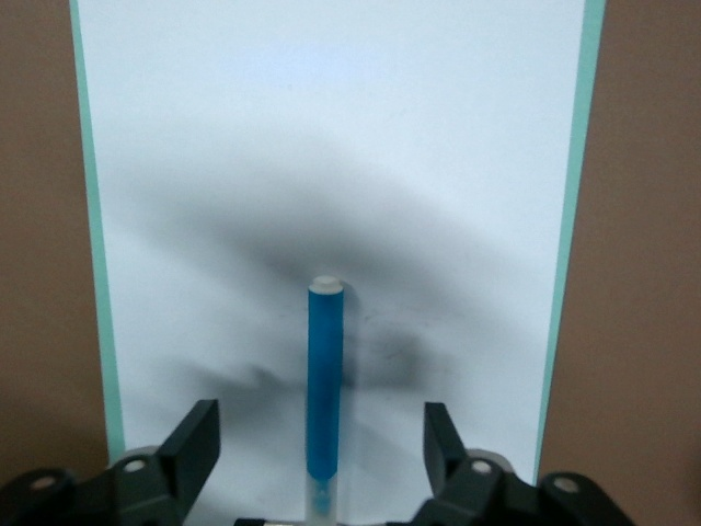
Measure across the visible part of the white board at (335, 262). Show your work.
Actual span ≈ 22.0 cm
Endpoints: (94, 262), (566, 262)
Span in pixels = 566 − 94 = 472 px
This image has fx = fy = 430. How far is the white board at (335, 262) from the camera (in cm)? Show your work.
Depth = focal length × actual span / span in pixels = 430 × 22.0 / 472 = 20.0 cm
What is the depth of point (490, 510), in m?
0.09
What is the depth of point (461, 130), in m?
0.18
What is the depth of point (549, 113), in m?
0.18
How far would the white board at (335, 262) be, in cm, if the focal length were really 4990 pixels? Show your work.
Depth = focal length × actual span / span in pixels = 4990 × 22.0 / 472 = 232.6 cm
